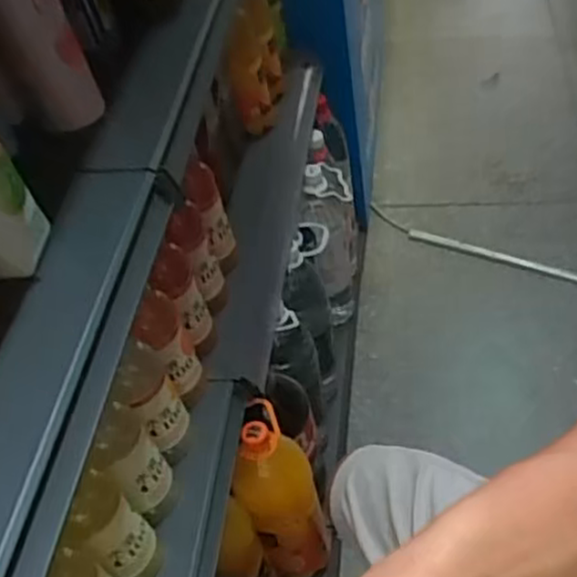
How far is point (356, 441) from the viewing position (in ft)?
4.215

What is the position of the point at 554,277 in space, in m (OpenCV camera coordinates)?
(0.547, -0.024, 1.389)

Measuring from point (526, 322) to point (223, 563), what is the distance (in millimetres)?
858

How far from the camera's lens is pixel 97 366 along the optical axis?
579mm

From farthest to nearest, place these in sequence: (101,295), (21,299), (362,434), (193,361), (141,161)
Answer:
(362,434) > (193,361) > (141,161) > (101,295) > (21,299)

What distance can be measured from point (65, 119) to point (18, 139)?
0.039m

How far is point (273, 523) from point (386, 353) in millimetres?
606

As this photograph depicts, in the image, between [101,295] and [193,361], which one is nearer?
[101,295]

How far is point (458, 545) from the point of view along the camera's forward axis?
0.275 metres

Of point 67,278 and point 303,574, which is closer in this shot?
point 67,278

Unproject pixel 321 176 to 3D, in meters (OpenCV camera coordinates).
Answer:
(0.053, -0.161, 1.061)

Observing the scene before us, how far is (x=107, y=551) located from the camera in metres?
0.564

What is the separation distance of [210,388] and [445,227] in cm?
88.9

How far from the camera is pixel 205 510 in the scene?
71.0 cm

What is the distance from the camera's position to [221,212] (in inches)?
32.53

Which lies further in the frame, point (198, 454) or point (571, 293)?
point (571, 293)

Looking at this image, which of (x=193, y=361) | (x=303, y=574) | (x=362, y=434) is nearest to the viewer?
(x=193, y=361)

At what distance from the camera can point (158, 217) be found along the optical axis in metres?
0.588

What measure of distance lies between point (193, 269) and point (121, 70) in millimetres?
195

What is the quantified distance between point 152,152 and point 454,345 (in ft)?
2.802

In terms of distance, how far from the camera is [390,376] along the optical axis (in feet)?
4.434

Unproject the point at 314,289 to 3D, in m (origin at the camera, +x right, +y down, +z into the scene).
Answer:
(0.042, 0.004, 1.082)

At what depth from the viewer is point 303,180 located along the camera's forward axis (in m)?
1.044
